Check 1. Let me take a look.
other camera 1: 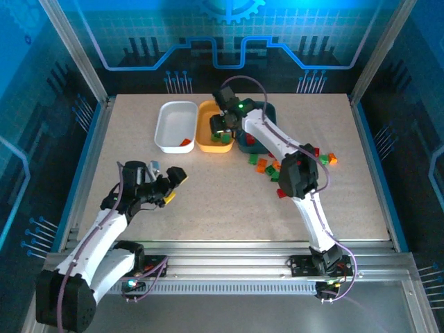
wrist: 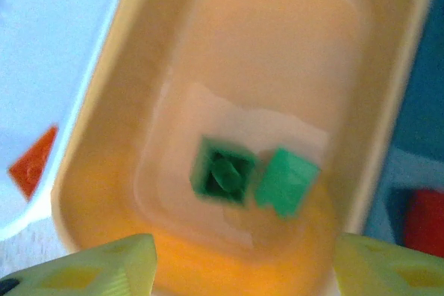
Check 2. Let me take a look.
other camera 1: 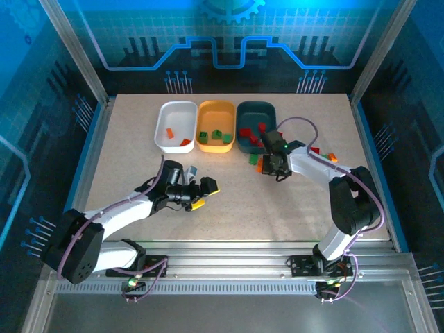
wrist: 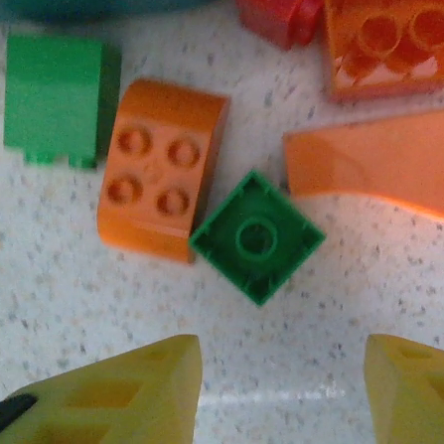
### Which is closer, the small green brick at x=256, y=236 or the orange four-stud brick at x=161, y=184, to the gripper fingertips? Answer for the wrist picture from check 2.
the small green brick

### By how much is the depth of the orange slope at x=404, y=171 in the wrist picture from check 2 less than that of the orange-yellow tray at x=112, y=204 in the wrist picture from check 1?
9.1 cm

